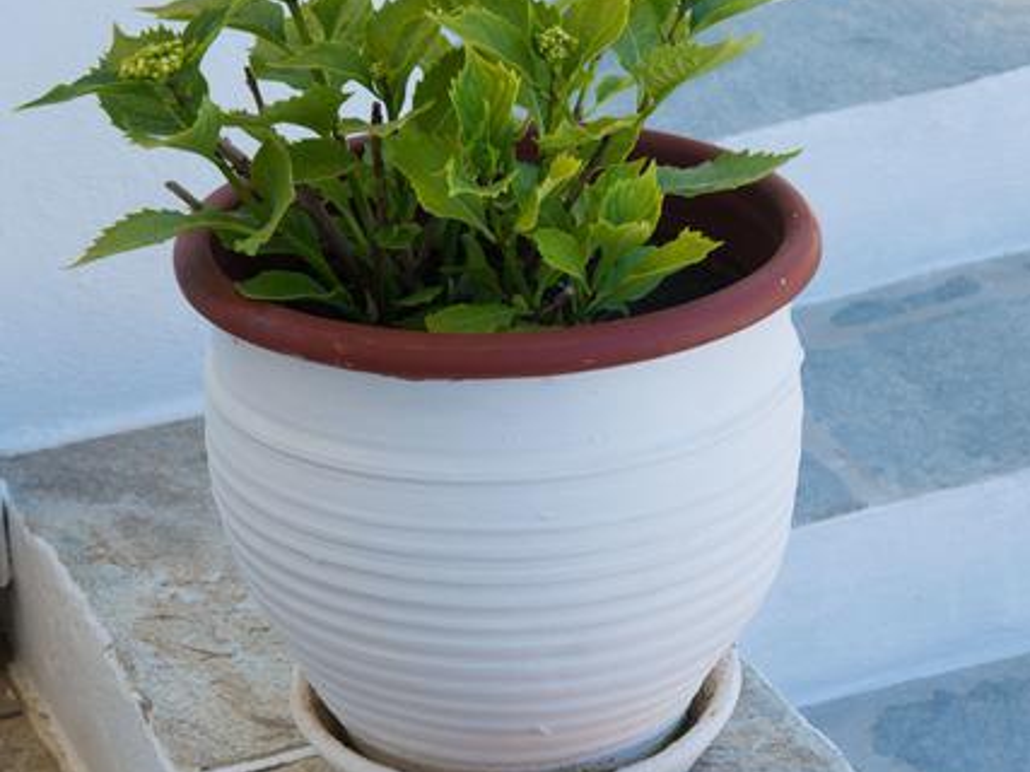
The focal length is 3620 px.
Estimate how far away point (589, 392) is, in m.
1.827
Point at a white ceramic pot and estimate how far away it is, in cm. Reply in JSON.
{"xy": [512, 512], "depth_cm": 183.0}
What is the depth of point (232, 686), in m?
2.186
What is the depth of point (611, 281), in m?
1.878
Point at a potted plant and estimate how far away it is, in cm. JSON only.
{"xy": [486, 312], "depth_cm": 186.7}
